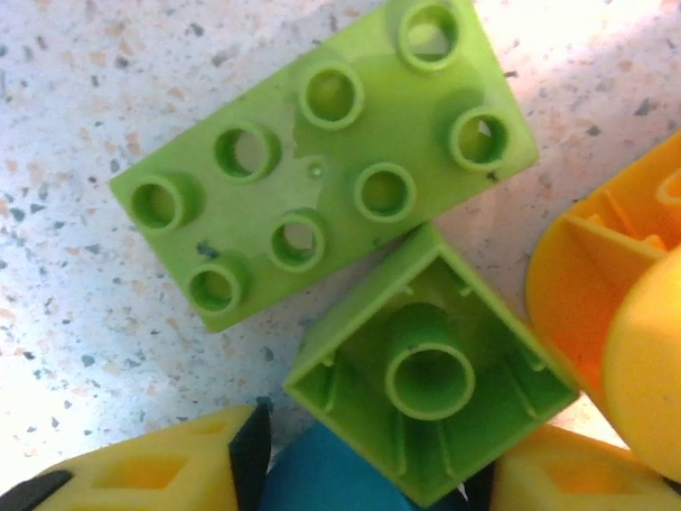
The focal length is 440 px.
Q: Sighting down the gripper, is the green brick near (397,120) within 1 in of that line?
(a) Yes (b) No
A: b
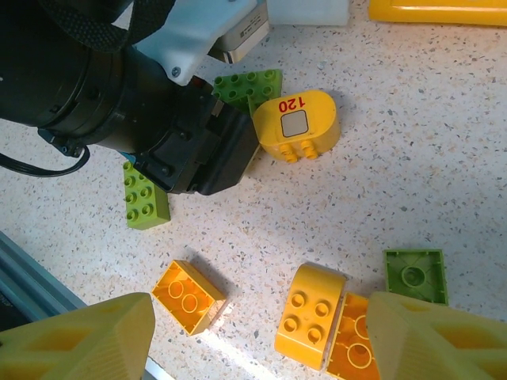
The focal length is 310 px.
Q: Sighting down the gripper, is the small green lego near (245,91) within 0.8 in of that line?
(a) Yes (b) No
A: b
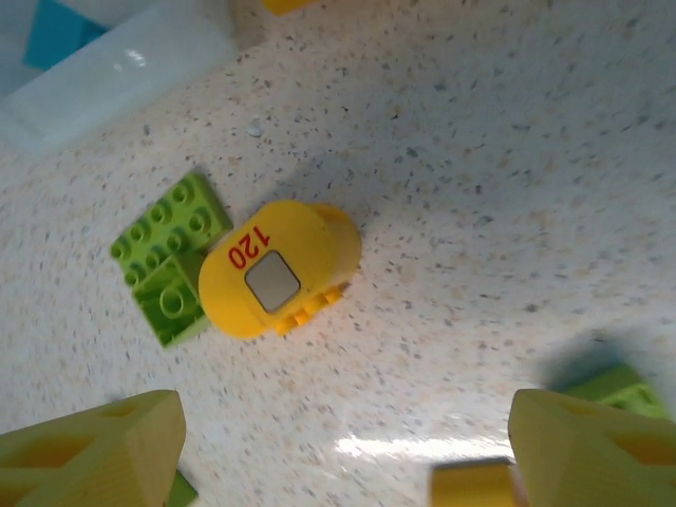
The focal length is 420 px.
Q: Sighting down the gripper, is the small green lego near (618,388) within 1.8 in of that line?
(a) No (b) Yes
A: a
